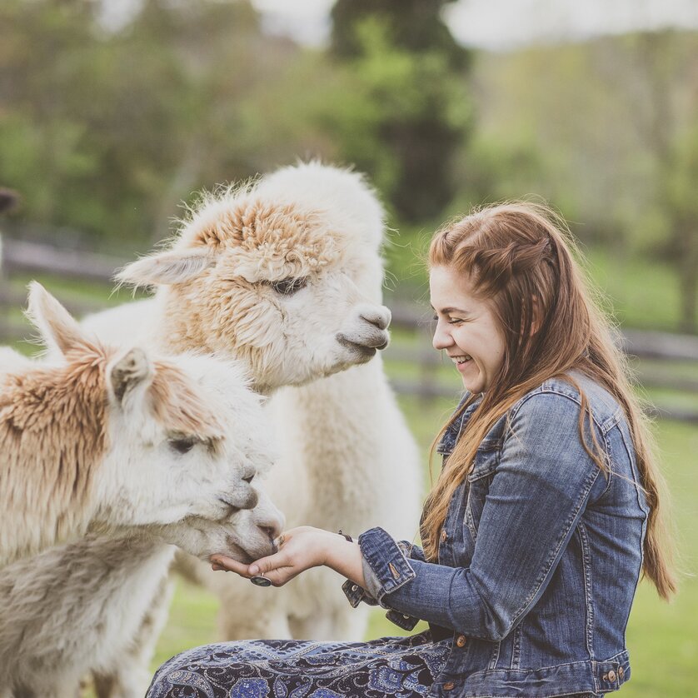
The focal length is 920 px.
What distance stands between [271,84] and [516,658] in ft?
79.5

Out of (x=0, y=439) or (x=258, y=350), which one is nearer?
(x=0, y=439)

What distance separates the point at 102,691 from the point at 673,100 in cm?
2720

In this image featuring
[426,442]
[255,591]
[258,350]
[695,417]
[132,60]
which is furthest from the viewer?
[132,60]

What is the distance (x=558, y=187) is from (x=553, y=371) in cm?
2521

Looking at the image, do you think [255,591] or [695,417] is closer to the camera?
[255,591]

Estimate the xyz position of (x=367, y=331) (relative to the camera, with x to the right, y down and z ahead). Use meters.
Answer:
(0.06, -0.05, 2.80)

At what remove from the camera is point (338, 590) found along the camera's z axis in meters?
3.35

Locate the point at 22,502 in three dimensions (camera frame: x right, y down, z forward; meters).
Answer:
(-0.72, 0.34, 2.03)

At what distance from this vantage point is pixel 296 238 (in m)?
2.86

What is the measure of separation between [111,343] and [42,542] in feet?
1.76

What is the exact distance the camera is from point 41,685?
265 cm

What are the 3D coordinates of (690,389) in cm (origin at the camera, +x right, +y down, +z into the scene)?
(490, 58, 1324)

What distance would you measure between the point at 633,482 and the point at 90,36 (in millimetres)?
22069

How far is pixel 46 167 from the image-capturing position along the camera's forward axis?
68.8ft

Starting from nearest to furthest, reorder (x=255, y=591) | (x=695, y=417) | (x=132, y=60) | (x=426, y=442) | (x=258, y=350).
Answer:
(x=258, y=350) < (x=255, y=591) < (x=426, y=442) < (x=695, y=417) < (x=132, y=60)

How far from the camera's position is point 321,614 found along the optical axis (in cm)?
342

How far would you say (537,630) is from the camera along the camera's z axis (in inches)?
78.5

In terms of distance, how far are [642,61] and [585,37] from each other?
5.55 ft

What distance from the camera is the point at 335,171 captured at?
11.0 feet

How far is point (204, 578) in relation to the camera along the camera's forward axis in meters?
3.46

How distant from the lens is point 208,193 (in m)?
3.18
